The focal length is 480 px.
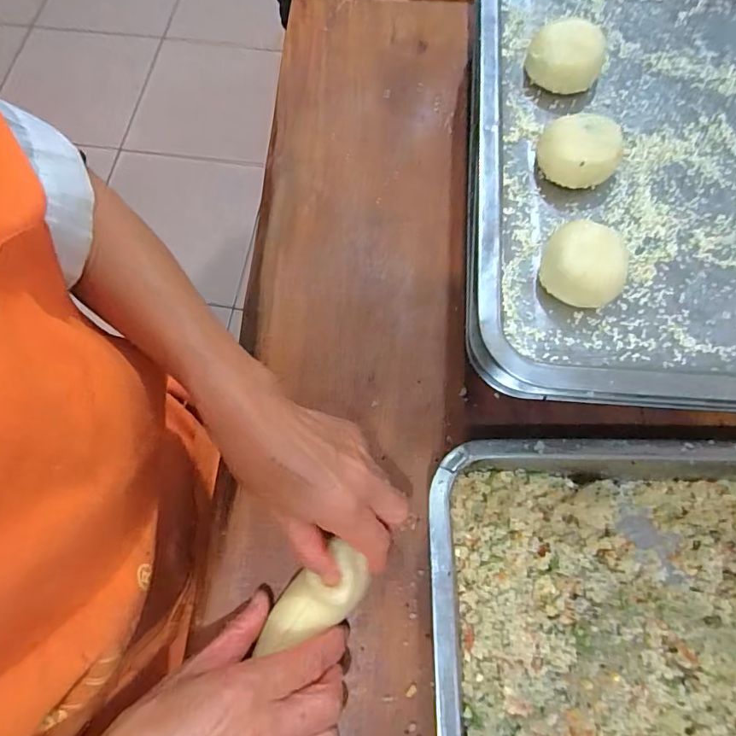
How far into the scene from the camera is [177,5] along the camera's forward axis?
147.3cm

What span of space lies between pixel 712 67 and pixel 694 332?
0.775ft

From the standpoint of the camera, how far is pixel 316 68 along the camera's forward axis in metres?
0.466

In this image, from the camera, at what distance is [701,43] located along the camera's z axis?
38.2cm

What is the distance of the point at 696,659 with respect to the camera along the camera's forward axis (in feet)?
0.808

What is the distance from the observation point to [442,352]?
364 mm

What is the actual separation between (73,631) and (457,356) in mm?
284

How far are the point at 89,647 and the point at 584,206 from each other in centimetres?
39.9

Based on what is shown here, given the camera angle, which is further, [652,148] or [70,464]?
[652,148]

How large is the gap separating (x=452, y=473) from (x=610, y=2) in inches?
16.22

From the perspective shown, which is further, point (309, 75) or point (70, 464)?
point (309, 75)

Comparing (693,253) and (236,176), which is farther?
(236,176)

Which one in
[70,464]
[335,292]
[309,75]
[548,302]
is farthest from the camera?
[309,75]

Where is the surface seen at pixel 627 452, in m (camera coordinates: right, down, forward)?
(0.158, 0.051, 0.289)

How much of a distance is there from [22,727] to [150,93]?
5.833 feet

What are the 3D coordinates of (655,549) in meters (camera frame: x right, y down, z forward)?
(0.189, 0.119, 0.313)

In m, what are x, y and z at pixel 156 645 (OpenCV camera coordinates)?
(-0.158, 0.208, 0.357)

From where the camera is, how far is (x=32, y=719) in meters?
0.223

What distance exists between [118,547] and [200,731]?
100 mm

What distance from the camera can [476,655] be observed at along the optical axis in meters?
0.265

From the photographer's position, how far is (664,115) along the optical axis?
358 mm

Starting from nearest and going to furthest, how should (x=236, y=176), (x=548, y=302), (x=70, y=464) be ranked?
(x=70, y=464)
(x=548, y=302)
(x=236, y=176)

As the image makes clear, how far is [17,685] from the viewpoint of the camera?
0.689 ft
